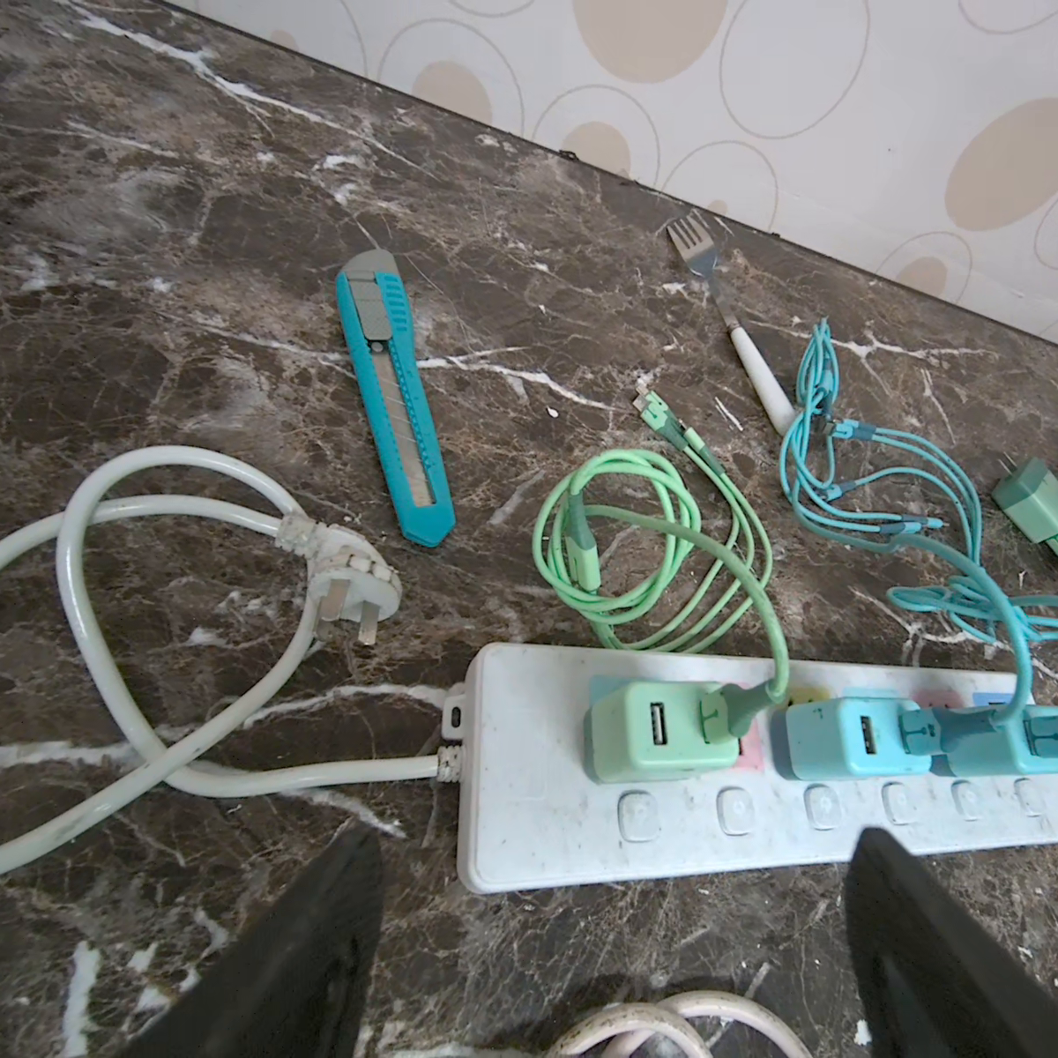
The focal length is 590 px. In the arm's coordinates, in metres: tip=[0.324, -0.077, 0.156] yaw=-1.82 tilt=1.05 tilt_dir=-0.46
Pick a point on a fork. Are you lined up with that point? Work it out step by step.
Fork: at (692, 240)
Where the gripper would land if lowered straight down: (472, 893)
Gap right in the picture: about 0.112 m
Gap up in the picture: about 0.377 m
Picture right, in the arm's axes = (cos(yaw), sin(yaw)) = (cos(-1.82), sin(-1.82)) = (-0.247, -0.969)
Picture up, in the arm's axes = (-sin(yaw), cos(yaw)) = (0.969, -0.247)
Move = gap right * picture right + gap up * picture up = 0.112 * (-0.247, -0.969) + 0.377 * (0.969, -0.247) = (0.338, -0.202) m
New position = tip + move = (0.324, -0.077) + (0.338, -0.202) = (0.662, -0.279) m
Length of the move = sqrt(0.338^2 + (-0.202)^2) = 0.394 m
Lined up (within 0.02 m)? 0.394 >= 0.02, so no
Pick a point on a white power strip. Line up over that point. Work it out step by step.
White power strip: at (551, 828)
Where the gripper would land if lowered straight down: (472, 893)
Gap right in the picture: about 0.024 m
Gap up in the picture: about 0.019 m
Picture right, in the arm's axes = (cos(yaw), sin(yaw)) = (cos(-1.82), sin(-1.82)) = (-0.247, -0.969)
Picture up, in the arm's axes = (-sin(yaw), cos(yaw)) = (0.969, -0.247)
Move = gap right * picture right + gap up * picture up = 0.024 * (-0.247, -0.969) + 0.019 * (0.969, -0.247) = (0.012, -0.028) m
New position = tip + move = (0.324, -0.077) + (0.012, -0.028) = (0.336, -0.105) m
Length of the move = sqrt(0.012^2 + (-0.028)^2) = 0.030 m
Lined up to begin with (within 0.02 m)? 0.030 >= 0.02, so no
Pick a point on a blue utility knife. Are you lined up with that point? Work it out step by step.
Blue utility knife: at (375, 310)
Where the gripper would land if lowered straight down: (472, 893)
Gap right in the picture: about -0.074 m
Gap up in the picture: about 0.233 m
Picture right, in the arm's axes = (cos(yaw), sin(yaw)) = (cos(-1.82), sin(-1.82)) = (-0.247, -0.969)
Picture up, in the arm's axes = (-sin(yaw), cos(yaw)) = (0.969, -0.247)
Move = gap right * picture right + gap up * picture up = -0.074 * (-0.247, -0.969) + 0.233 * (0.969, -0.247) = (0.244, 0.014) m
New position = tip + move = (0.324, -0.077) + (0.244, 0.014) = (0.568, -0.063) m
Length of the move = sqrt(0.244^2 + 0.014^2) = 0.244 m
Lined up (within 0.02 m)? 0.244 >= 0.02, so no
